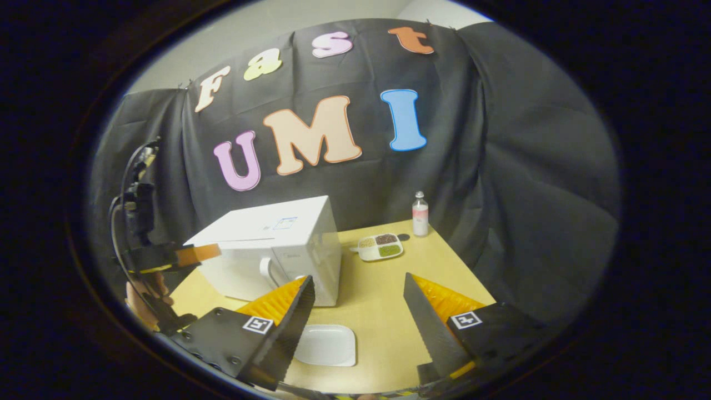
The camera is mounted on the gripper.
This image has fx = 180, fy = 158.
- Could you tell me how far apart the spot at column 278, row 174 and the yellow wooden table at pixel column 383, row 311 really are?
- I'd say 69.9 cm.
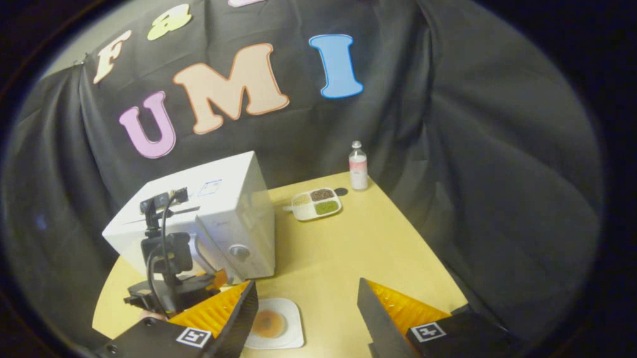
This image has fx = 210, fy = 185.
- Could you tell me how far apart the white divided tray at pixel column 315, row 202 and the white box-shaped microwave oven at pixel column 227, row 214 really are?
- I'd say 39.9 cm.
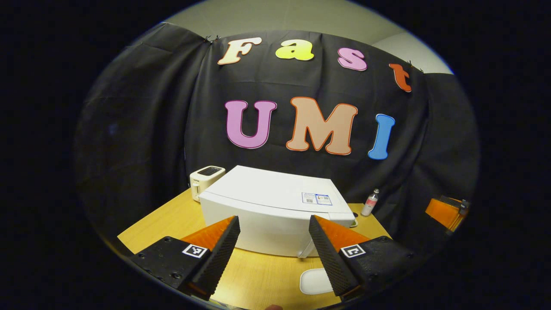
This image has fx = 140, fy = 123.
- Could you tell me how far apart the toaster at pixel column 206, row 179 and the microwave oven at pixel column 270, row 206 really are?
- I'd say 39.5 cm.
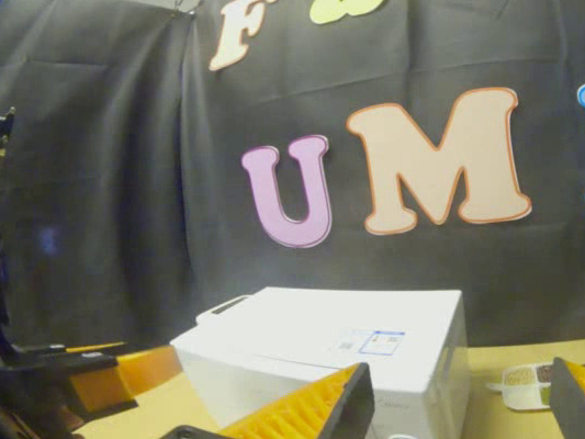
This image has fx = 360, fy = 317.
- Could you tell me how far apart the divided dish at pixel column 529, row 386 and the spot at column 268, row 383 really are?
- I'd say 48.1 cm.
